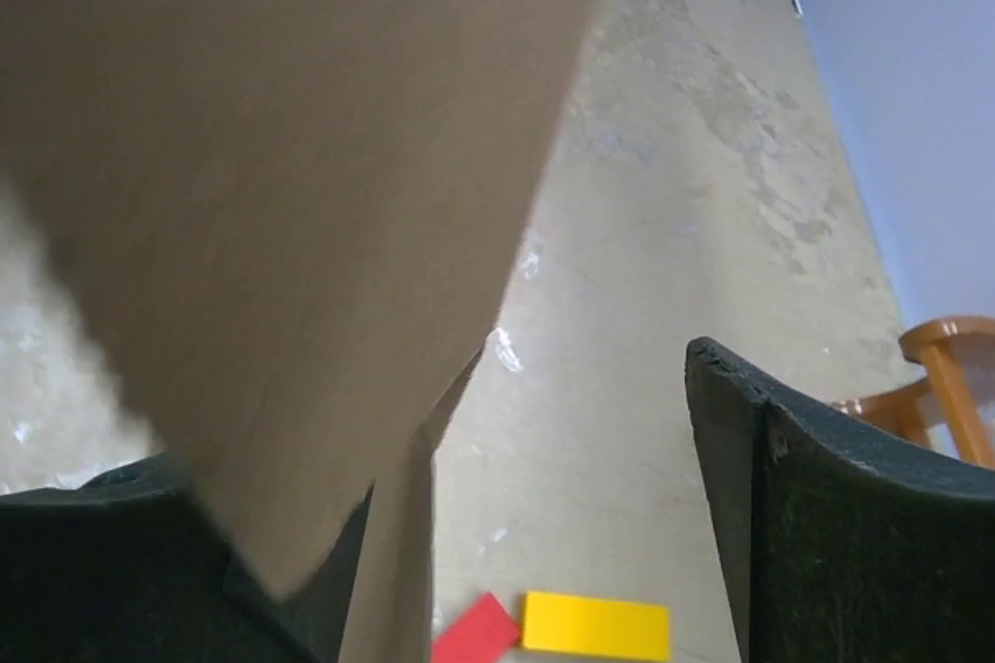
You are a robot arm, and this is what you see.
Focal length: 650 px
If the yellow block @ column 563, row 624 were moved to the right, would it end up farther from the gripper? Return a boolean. true
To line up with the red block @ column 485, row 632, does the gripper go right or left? left
